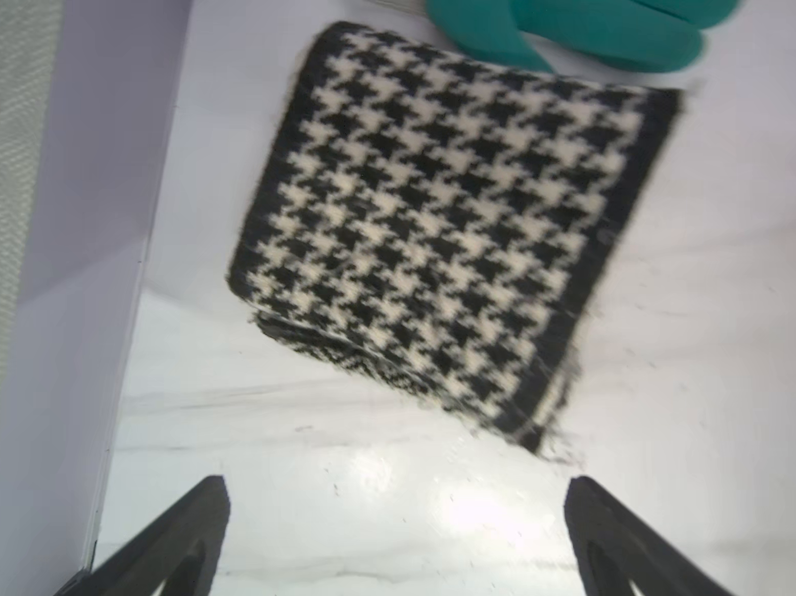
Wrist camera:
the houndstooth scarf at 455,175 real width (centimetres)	20
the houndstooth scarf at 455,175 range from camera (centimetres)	19
